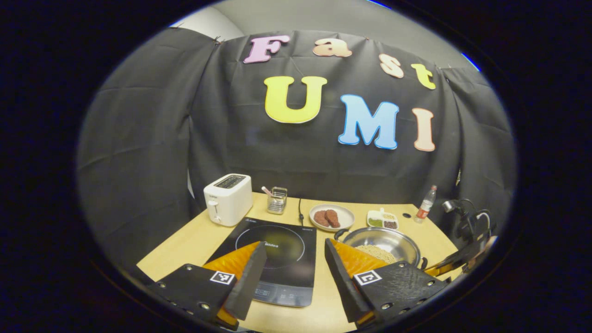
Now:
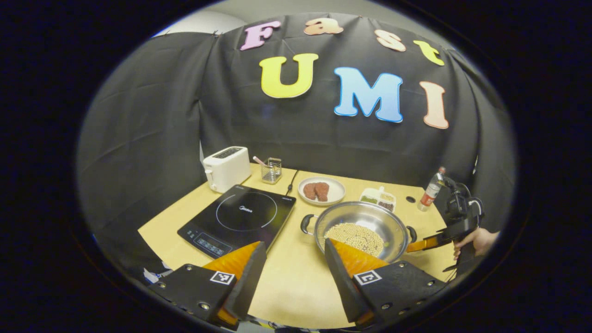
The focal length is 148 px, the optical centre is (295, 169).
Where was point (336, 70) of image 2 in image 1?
[342, 97]
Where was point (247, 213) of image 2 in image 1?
[272, 249]
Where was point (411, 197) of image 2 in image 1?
[406, 213]
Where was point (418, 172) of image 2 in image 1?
[409, 192]
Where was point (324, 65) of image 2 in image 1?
[331, 90]
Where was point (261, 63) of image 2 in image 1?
[266, 81]
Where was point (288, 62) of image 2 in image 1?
[295, 83]
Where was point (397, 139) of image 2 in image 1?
[392, 164]
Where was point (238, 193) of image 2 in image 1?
[253, 227]
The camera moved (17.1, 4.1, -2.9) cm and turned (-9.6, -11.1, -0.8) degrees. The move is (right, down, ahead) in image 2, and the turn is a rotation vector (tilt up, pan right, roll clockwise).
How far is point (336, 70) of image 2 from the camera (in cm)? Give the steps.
Match in image 1: (342, 97)
Lens distortion: too large to triangulate
Depth ≈ 57.0 cm
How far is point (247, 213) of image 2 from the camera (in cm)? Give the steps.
Match in image 1: (272, 249)
Lens distortion: too large to triangulate
Depth ≈ 45.5 cm
